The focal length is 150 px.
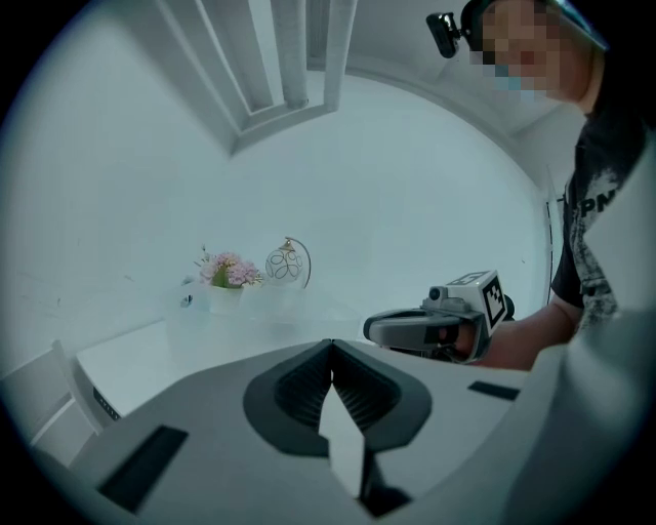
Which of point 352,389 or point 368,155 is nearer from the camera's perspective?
point 352,389

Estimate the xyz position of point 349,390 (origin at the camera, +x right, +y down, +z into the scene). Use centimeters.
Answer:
(1.3, 8.2, 8.2)

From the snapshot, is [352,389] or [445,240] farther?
[445,240]

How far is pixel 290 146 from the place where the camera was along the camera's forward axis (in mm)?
685

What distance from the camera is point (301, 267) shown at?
21.91 inches

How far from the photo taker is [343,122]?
2.326 ft

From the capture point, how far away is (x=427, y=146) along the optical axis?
2.437ft

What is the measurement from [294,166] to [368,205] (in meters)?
0.41

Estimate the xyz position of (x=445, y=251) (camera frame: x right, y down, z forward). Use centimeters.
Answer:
(63.0, -6.1, 72.7)

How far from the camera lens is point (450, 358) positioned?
156mm

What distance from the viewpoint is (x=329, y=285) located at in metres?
0.68

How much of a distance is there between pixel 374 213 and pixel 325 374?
0.72m

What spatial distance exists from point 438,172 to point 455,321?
99.4cm

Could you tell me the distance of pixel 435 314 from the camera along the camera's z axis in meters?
0.17

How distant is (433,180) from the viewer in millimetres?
735

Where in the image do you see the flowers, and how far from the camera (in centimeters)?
[231,269], 27.6 centimeters

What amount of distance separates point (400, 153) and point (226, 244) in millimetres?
1041

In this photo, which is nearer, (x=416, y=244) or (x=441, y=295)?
(x=441, y=295)
